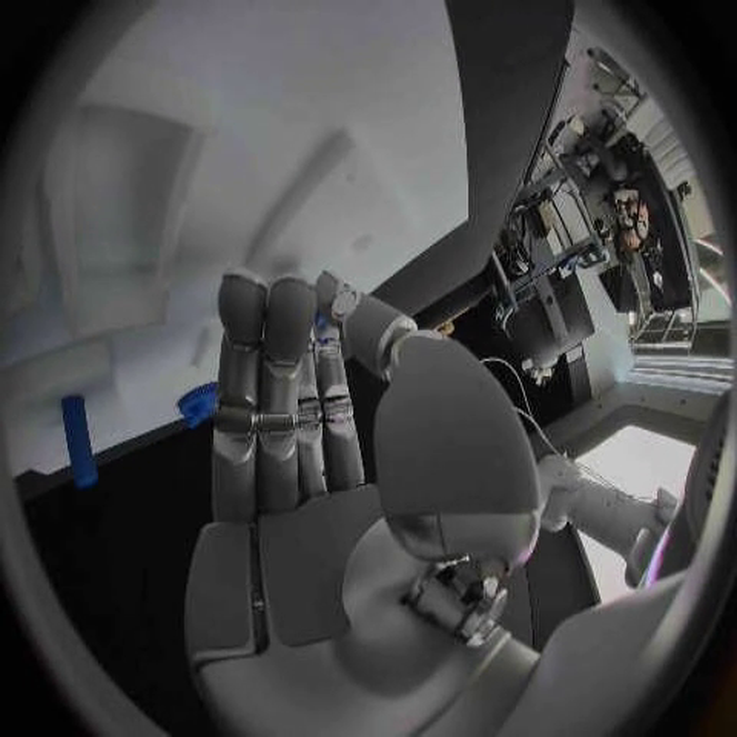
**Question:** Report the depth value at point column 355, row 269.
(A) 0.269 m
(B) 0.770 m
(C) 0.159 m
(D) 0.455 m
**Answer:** (C)

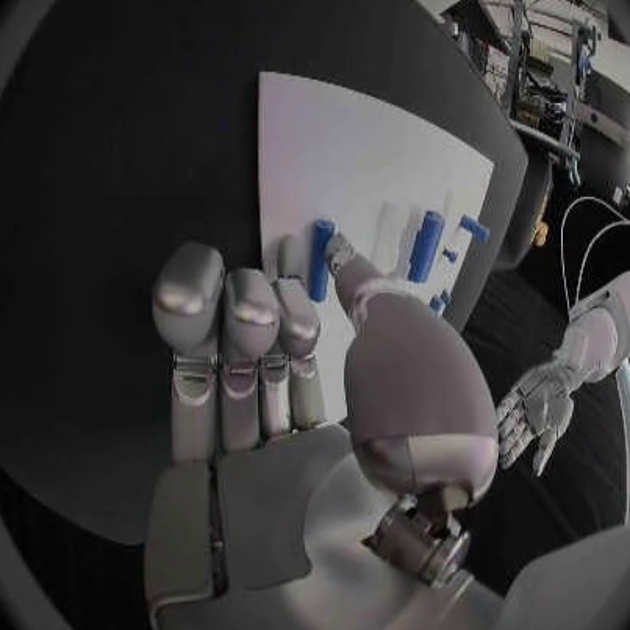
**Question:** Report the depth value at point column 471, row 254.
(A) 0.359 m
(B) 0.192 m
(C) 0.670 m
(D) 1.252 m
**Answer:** (A)

